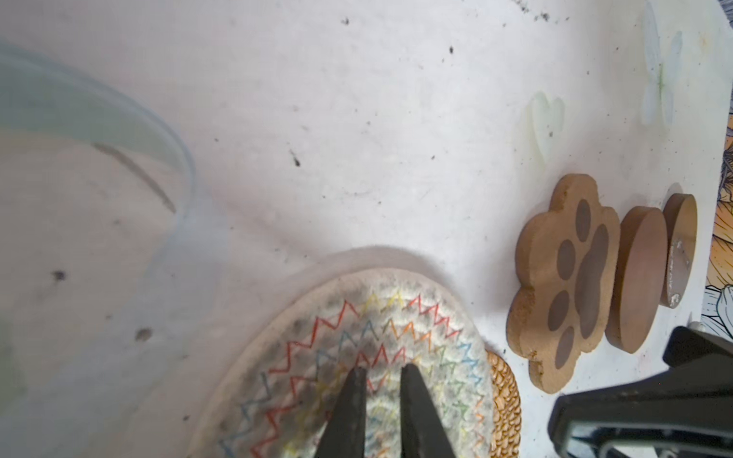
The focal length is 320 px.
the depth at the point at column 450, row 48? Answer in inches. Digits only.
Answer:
4.5
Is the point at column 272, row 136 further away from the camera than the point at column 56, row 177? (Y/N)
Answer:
Y
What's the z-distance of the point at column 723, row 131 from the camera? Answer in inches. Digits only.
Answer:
16.4
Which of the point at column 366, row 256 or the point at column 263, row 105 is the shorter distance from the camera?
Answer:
point at column 263, row 105
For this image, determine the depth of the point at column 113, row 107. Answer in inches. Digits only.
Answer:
2.6
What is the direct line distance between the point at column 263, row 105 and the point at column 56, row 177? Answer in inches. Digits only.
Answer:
1.7
